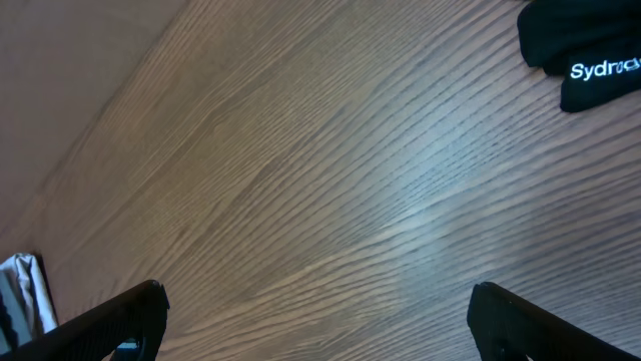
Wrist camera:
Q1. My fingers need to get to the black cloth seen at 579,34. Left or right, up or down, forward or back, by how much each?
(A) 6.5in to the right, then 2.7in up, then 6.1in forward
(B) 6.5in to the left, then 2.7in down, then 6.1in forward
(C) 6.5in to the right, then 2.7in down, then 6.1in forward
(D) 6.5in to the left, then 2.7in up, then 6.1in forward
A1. (A) 6.5in to the right, then 2.7in up, then 6.1in forward

